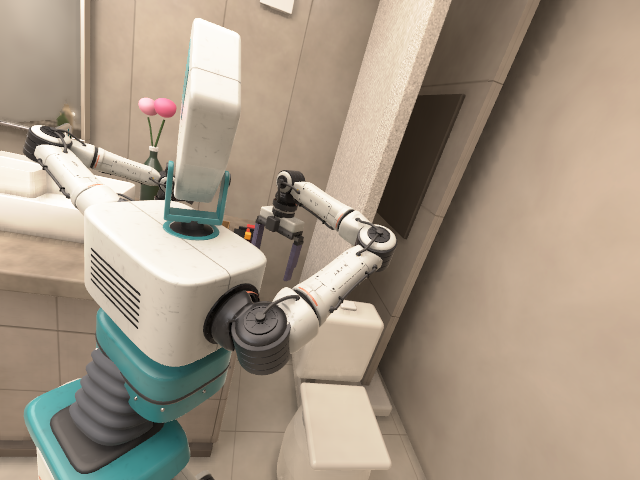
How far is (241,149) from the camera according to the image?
2.008 meters

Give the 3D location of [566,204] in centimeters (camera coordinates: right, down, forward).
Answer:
(89.6, -12.9, 112.0)

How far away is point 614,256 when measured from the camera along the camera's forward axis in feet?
3.117

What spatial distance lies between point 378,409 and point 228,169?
5.717 ft

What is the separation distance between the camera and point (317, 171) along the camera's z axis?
7.053 ft

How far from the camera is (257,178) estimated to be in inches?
82.71

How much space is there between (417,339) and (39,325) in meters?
1.717

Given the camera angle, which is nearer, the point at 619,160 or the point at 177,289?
the point at 177,289

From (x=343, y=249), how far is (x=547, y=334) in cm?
83.5

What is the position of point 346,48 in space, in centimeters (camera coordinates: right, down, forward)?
(16.1, -116.3, 187.3)

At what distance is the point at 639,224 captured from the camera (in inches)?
35.64

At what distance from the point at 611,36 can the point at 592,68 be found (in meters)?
0.102

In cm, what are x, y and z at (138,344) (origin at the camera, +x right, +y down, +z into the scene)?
(-29.6, 17.0, 50.2)

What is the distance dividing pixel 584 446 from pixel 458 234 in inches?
37.96

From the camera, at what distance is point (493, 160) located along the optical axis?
1498mm

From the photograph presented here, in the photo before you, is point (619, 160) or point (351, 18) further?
point (351, 18)

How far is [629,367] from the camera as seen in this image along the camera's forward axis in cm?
86.8

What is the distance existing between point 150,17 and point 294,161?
108.5 centimetres

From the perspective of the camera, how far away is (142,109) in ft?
4.361

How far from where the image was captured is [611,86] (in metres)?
1.048

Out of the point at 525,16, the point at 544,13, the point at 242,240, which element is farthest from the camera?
the point at 544,13

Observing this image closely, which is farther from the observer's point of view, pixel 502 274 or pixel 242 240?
pixel 502 274

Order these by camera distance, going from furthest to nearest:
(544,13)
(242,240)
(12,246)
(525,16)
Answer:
(544,13)
(525,16)
(12,246)
(242,240)
